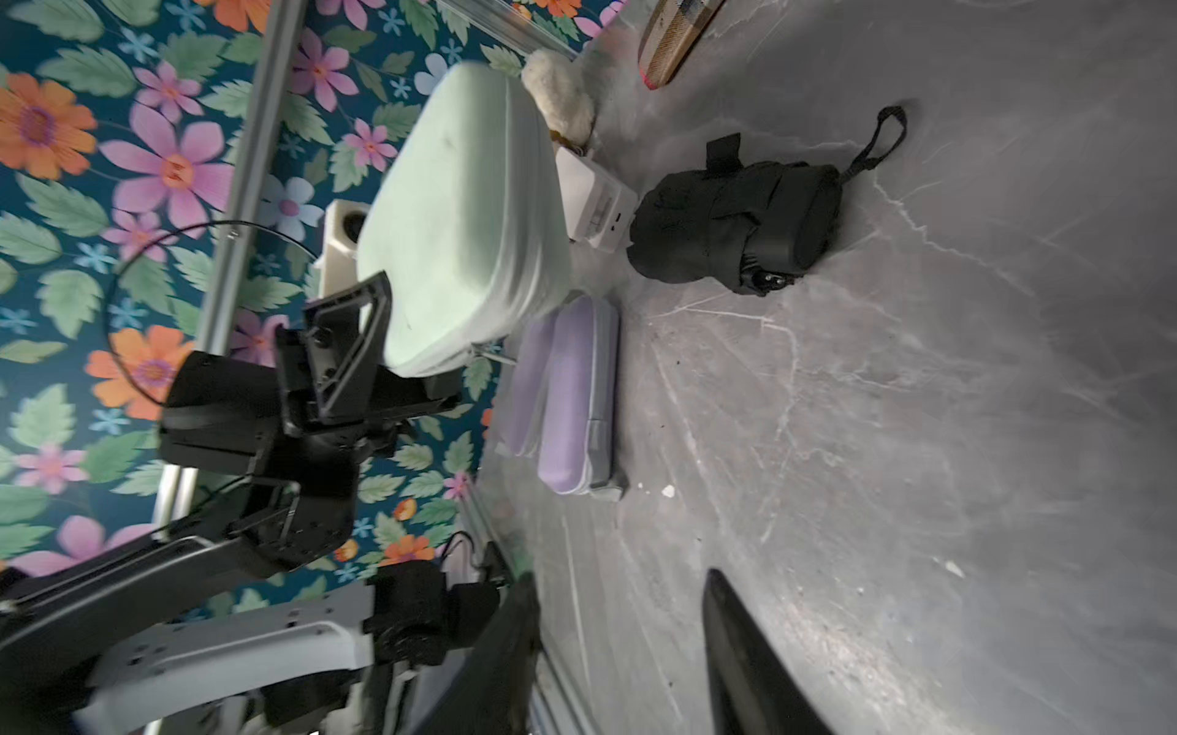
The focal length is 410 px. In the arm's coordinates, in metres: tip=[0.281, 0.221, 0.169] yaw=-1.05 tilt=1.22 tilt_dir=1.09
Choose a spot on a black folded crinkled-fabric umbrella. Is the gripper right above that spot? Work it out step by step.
Black folded crinkled-fabric umbrella: pixel (726, 216)
Where the gripper would land: (922, 586)
Offset right in the image ≈ -0.029 m
Offset up in the image ≈ 0.186 m
Image right, in the arm's axes = (cos(yaw), sin(yaw)) = (cos(-1.05), sin(-1.05)) = (0.498, -0.867)
Image up, in the arm's axes = (-sin(yaw), cos(yaw)) = (0.867, 0.498)
Move = offset right · image right + offset up · image up = -0.029 · (0.498, -0.867) + 0.186 · (0.867, 0.498) = (0.147, 0.118) m
Target = tip + move = (0.281, 0.221) + (0.147, 0.118) = (0.428, 0.339) m
Length of the move = √(0.147² + 0.118²) = 0.189 m
Lined up (within 0.02 m)? 0.189 ≥ 0.02, so no
